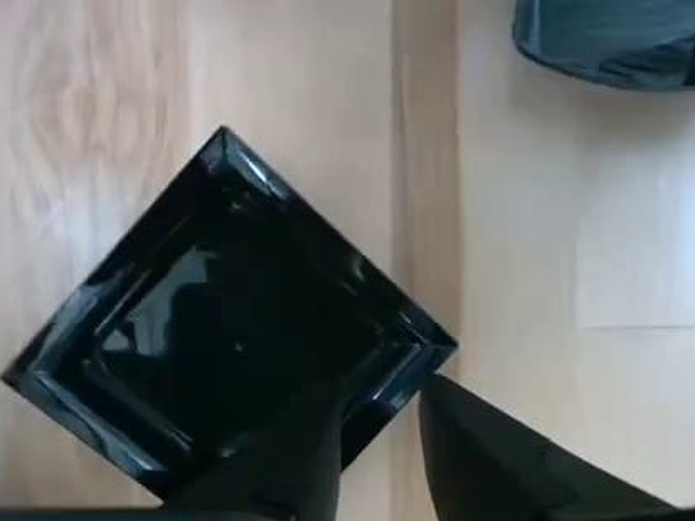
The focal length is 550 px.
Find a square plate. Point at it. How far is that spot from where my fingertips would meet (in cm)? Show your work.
Where the fingertips would meet: pixel (384, 403), depth ≈ 11.0 cm
Square plate: pixel (221, 311), depth ≈ 12.1 cm
Forward = object depth − fingertip depth = 12.1 − 11.0 = 1.1 cm
Right of the fingertips ≈ -3.5 cm
Down from the fingertips ≈ -1.8 cm
Total distance = √(forward² + right² + down²) = √(1.1² + (-3.5)² + (-1.8)²) = 4.1 cm
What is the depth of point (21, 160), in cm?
11.8
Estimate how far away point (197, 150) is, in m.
0.12
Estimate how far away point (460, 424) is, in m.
0.08
